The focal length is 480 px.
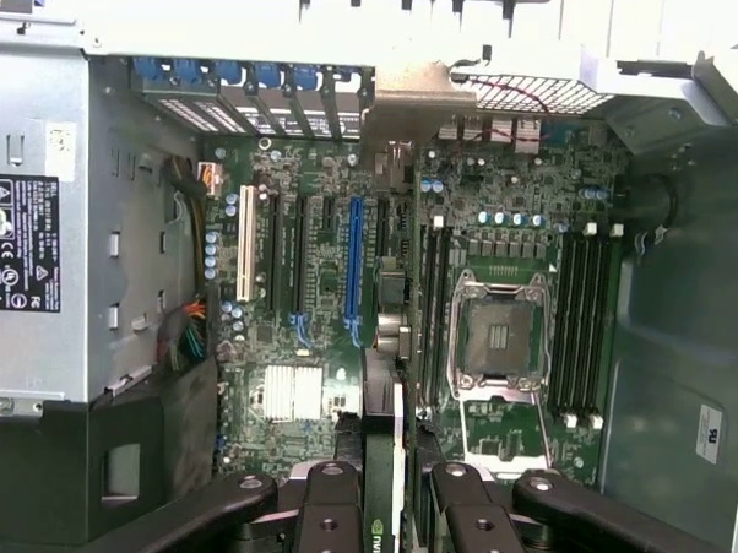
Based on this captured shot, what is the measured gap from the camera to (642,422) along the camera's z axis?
33.4 centimetres

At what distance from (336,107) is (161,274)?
15.5cm

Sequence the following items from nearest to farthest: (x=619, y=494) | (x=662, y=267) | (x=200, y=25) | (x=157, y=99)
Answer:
(x=200, y=25) < (x=157, y=99) < (x=662, y=267) < (x=619, y=494)

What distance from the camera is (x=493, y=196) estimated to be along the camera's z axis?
37.1cm

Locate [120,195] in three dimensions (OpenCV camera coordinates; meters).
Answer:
(-0.133, -0.043, 0.255)

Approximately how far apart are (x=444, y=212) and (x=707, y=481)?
0.231m

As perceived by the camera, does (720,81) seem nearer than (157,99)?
Yes

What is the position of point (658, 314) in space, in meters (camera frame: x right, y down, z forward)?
(0.194, 0.025, 0.323)

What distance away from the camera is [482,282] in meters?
0.375

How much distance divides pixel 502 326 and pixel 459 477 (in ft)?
0.937

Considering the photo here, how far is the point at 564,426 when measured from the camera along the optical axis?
381mm

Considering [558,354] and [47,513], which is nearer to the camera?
[47,513]

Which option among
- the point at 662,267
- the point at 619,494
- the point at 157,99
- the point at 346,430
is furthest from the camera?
the point at 619,494

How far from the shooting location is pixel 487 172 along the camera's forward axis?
369 mm

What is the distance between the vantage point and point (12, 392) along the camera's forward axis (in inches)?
8.98

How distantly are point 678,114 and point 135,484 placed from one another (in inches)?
13.68

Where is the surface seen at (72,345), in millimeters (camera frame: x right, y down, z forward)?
(-143, 33, 229)

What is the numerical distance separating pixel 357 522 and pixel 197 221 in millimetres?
317

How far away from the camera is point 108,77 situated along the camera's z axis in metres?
0.235

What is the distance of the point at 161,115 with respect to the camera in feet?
0.966

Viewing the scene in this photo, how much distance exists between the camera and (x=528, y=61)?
21.7 cm

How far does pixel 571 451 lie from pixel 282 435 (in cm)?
23.3
